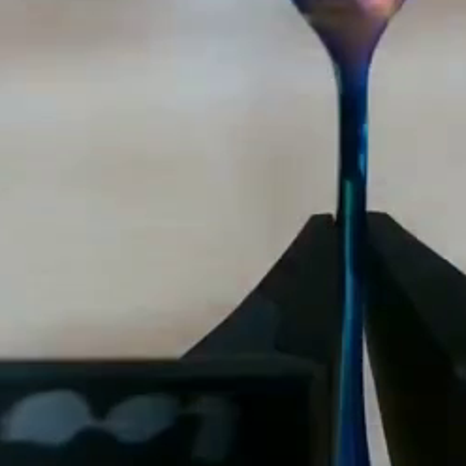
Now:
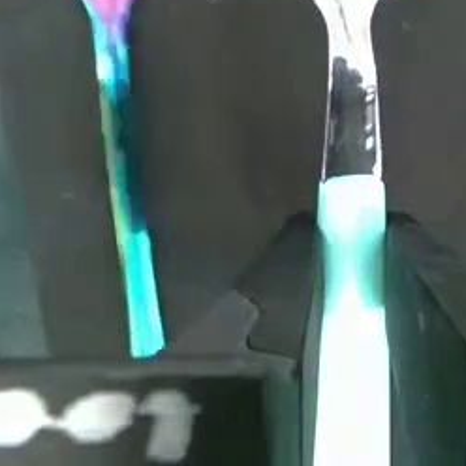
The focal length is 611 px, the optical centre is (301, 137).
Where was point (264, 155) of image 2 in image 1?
out of view
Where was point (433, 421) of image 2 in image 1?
on the gripper
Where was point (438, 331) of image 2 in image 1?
on the gripper
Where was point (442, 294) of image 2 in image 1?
on the gripper
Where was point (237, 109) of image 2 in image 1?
out of view
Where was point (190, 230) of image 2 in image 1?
out of view
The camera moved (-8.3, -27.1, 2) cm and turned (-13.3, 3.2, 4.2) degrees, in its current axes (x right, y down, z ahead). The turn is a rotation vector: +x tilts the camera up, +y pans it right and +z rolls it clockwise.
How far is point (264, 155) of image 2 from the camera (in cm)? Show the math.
Same point in image 1: out of view, so can't triangulate
Estimated depth: about 12.0 cm
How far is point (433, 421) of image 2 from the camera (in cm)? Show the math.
Same point in image 1: it moves with the camera, so can't triangulate
Estimated depth: about 7.7 cm
